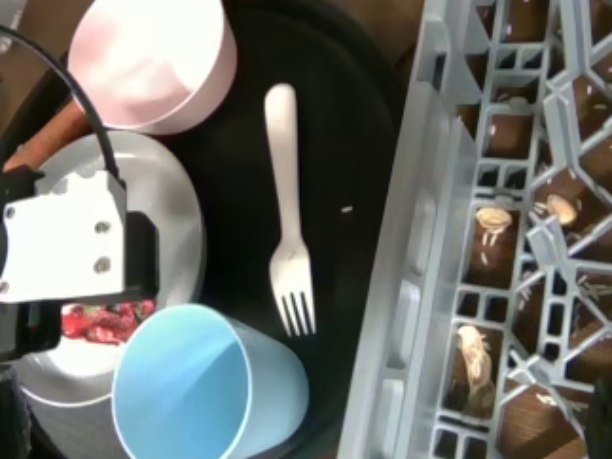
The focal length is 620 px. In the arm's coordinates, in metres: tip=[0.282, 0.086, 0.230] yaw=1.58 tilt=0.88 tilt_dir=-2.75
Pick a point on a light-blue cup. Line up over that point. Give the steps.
Light-blue cup: at (209, 403)
Going straight down, the gripper lands at: (499, 409)
Error right in the picture ≈ -0.152 m
Error up in the picture ≈ 0.003 m
Picture right, in the arm's axes = (cos(yaw), sin(yaw)) = (cos(1.58), sin(1.58)) = (-0.009, 1.000)
Picture up, in the arm's axes = (-sin(yaw), cos(yaw)) = (-1.000, -0.009)
Move = error right × picture right + error up × picture up = -0.152 × (-0.009, 1.000) + 0.003 × (-1.000, -0.009) = (-0.002, -0.152) m
Target = tip + move = (0.282, 0.086) + (-0.002, -0.152) = (0.280, -0.066) m
Distance to move = √((-0.002)² + (-0.152)²) = 0.152 m
Lined up already (within 0.02 m)? 0.152 ≥ 0.02, so no
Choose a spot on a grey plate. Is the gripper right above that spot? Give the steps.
Grey plate: at (65, 374)
Going straight down, the gripper lands at: (499, 409)
Error right in the picture ≈ -0.278 m
Error up in the picture ≈ 0.022 m
Picture right, in the arm's axes = (cos(yaw), sin(yaw)) = (cos(1.58), sin(1.58)) = (-0.009, 1.000)
Picture up, in the arm's axes = (-sin(yaw), cos(yaw)) = (-1.000, -0.009)
Move = error right × picture right + error up × picture up = -0.278 × (-0.009, 1.000) + 0.022 × (-1.000, -0.009) = (-0.019, -0.278) m
Target = tip + move = (0.282, 0.086) + (-0.019, -0.278) = (0.263, -0.192) m
Distance to move = √((-0.019)² + (-0.278)²) = 0.279 m
Lined up (within 0.02 m)? 0.279 ≥ 0.02, so no
